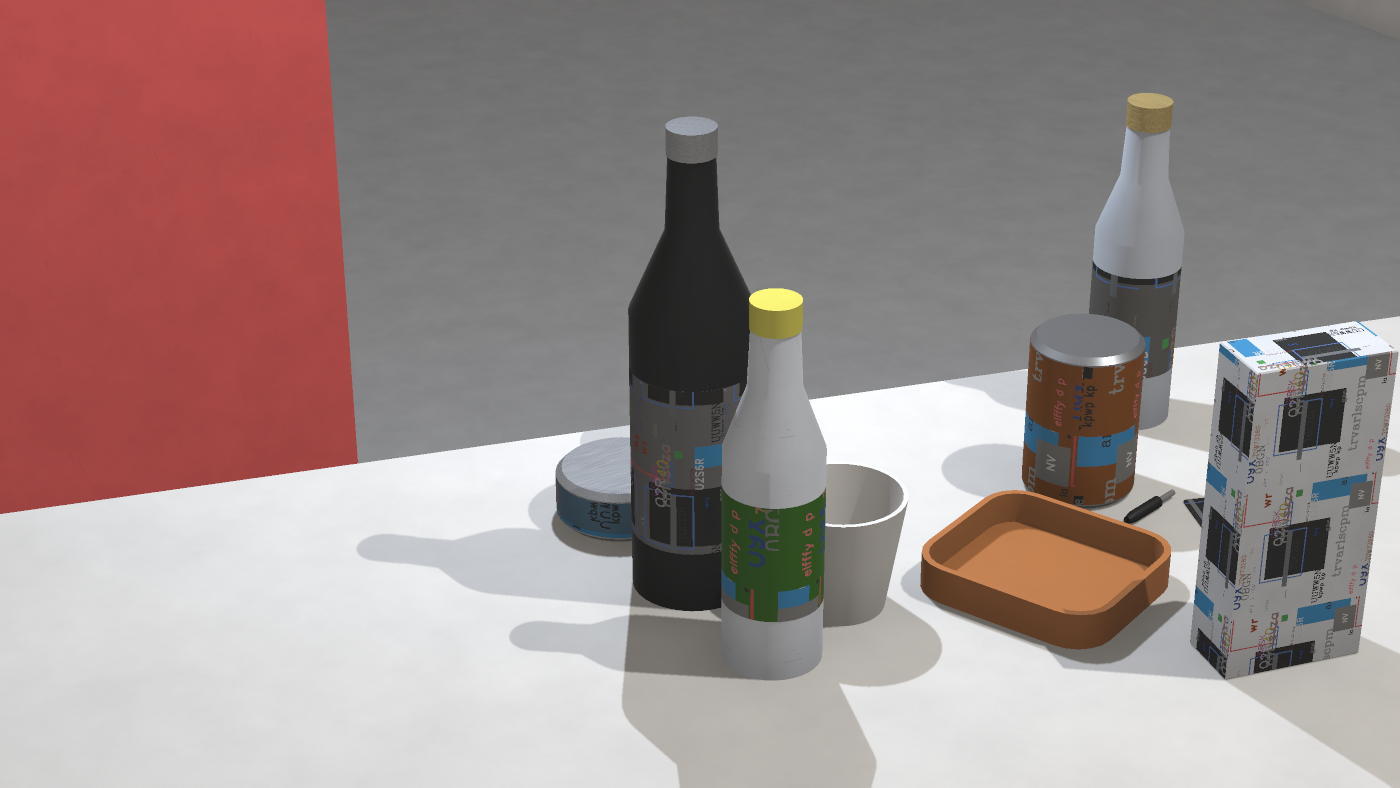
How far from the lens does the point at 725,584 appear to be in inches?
58.46

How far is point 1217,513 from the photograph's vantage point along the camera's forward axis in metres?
1.470

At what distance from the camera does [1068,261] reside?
12.677ft

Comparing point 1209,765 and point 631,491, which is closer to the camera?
point 1209,765

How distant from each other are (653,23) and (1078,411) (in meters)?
3.318

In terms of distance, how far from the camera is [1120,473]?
5.467ft

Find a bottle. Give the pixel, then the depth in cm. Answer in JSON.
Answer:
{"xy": [1143, 249], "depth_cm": 171.0}

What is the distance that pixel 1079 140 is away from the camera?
4312 millimetres

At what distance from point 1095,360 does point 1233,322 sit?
2.112 m

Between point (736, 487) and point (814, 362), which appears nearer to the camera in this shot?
point (736, 487)

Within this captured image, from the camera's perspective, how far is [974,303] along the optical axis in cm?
373.0

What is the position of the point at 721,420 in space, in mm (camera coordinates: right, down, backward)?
(13, 16, -1507)

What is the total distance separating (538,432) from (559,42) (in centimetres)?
156.1

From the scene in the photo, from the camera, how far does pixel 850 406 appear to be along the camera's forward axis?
1.805m

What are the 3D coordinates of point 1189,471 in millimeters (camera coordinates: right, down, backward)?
(329, 52, -1719)

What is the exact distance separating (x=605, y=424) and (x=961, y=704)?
76.65 inches

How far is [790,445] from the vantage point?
56.30 inches

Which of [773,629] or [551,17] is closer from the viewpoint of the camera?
[773,629]
